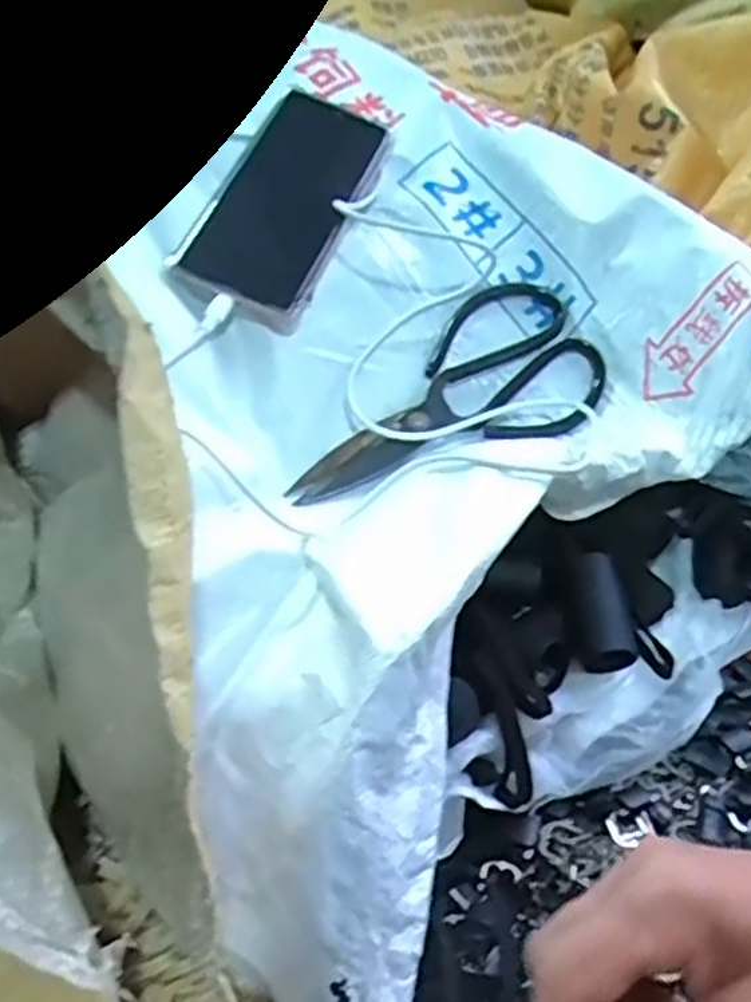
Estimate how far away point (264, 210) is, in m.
0.50
